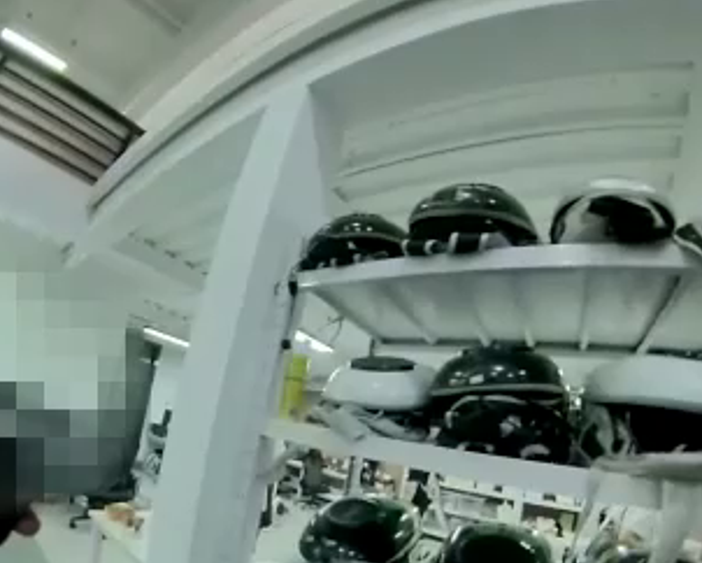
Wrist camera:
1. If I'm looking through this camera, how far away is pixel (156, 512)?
766 millimetres from the camera.
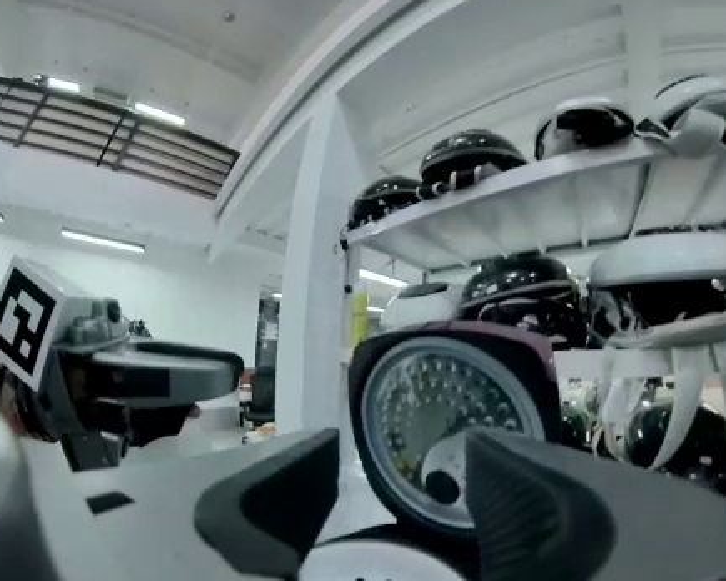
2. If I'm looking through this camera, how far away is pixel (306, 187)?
1059 millimetres from the camera.
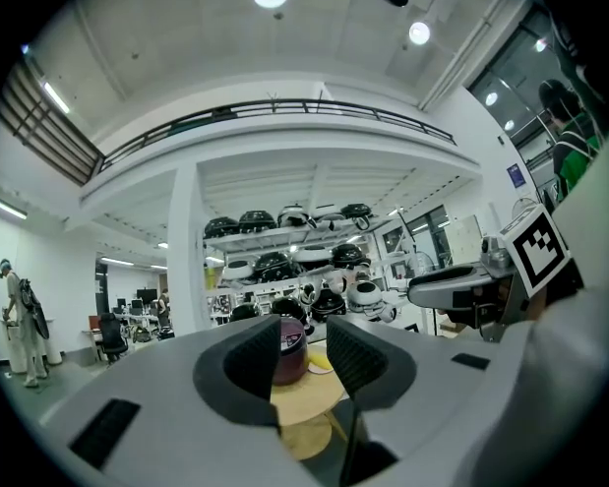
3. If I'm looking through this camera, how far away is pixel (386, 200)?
3487 millimetres from the camera.
